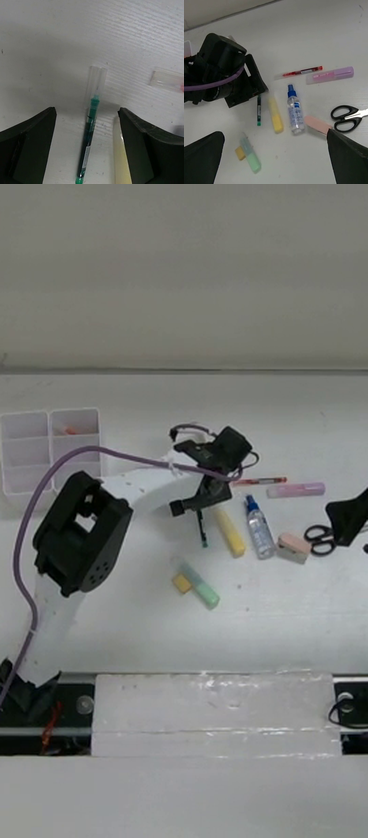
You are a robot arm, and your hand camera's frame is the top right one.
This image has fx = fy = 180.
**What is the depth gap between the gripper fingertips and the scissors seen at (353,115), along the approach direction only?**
roughly 0.170 m

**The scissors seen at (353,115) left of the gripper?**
no

